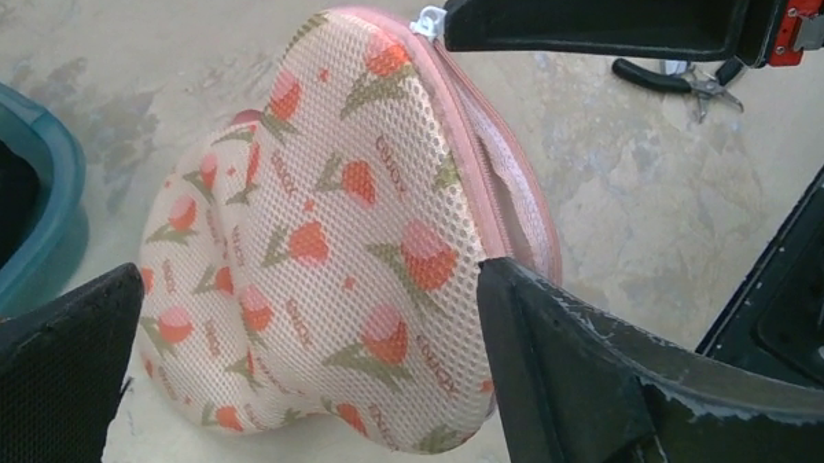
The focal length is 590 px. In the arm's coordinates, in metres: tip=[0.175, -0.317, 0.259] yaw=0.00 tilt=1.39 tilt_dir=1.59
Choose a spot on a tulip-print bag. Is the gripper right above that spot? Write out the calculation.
Tulip-print bag: at (334, 210)
Where the gripper would land: (346, 349)
Offset right in the image: about -0.003 m
Offset up in the image: about 0.045 m
Image right, in the arm's axes = (cos(yaw), sin(yaw)) = (cos(0.00), sin(0.00)) = (1.000, 0.000)
Image up, in the arm's axes = (-sin(yaw), cos(yaw)) = (0.000, 1.000)
Move = offset right * image right + offset up * image up = -0.003 * (1.000, 0.000) + 0.045 * (0.000, 1.000) = (-0.003, 0.045) m
Goal = tip + move = (0.175, -0.317) + (-0.003, 0.045) = (0.172, -0.272) m
Length of the move = sqrt((-0.003)^2 + 0.045^2) = 0.045 m
Lined up (within 0.02 m)? 0.045 >= 0.02, so no
